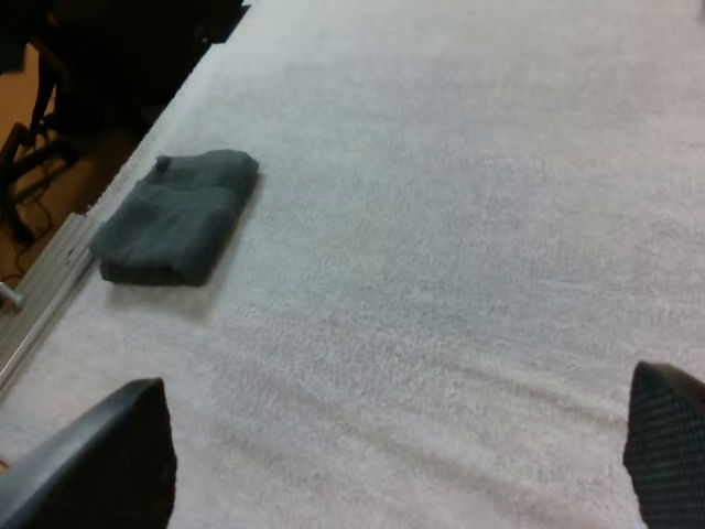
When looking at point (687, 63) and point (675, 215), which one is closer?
point (675, 215)

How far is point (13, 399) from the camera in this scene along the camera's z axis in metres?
0.68

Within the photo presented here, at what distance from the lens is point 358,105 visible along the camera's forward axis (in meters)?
0.70

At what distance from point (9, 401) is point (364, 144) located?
0.44 meters

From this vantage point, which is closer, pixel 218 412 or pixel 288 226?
pixel 218 412

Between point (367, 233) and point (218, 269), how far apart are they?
159 millimetres

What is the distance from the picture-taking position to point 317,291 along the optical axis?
58.3cm

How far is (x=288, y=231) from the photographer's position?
641 millimetres

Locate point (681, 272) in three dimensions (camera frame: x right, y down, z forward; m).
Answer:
(0.215, -0.001, 0.454)

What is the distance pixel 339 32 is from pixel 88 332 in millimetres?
436

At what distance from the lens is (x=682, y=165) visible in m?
0.50

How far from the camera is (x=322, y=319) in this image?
565 mm

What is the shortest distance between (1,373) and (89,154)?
2.19m

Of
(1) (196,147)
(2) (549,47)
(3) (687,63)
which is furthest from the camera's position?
(1) (196,147)

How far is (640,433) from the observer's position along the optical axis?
10.7 cm

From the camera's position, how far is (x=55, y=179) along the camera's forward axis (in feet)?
8.89

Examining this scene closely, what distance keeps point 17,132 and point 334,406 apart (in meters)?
2.70

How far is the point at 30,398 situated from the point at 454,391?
0.44m

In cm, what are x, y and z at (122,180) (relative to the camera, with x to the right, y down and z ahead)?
(-28.7, -11.4, 81.5)

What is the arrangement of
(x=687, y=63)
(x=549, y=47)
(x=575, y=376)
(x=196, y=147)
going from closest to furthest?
(x=575, y=376) → (x=687, y=63) → (x=549, y=47) → (x=196, y=147)

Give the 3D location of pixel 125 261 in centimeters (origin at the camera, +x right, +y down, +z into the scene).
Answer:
(-23.8, -1.3, 68.3)

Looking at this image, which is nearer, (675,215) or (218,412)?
(675,215)

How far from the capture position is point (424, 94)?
66.4 cm
